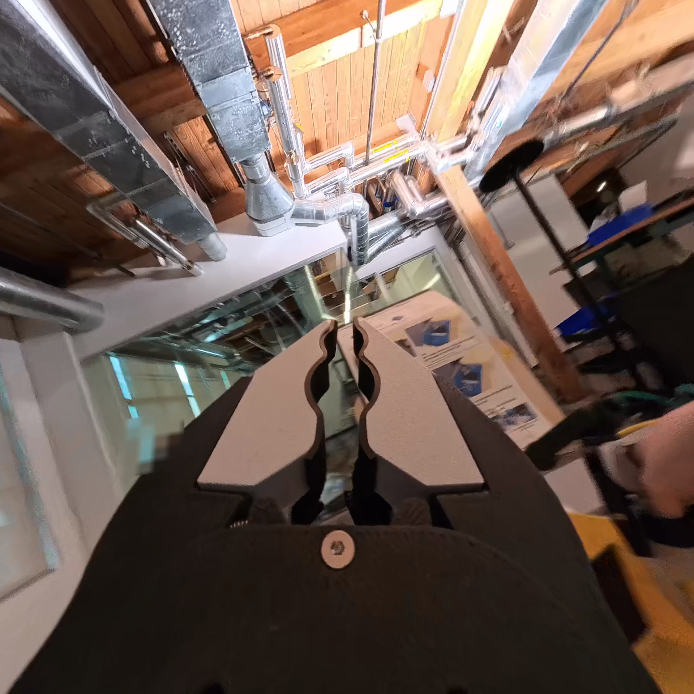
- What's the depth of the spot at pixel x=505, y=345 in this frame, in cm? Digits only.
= 59.2
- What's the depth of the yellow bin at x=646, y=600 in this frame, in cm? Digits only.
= 29.0
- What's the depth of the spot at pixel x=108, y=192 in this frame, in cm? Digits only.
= 205.9
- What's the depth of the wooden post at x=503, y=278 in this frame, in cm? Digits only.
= 295.0
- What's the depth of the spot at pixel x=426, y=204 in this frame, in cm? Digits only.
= 326.4
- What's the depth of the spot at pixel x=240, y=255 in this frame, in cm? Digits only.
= 299.0
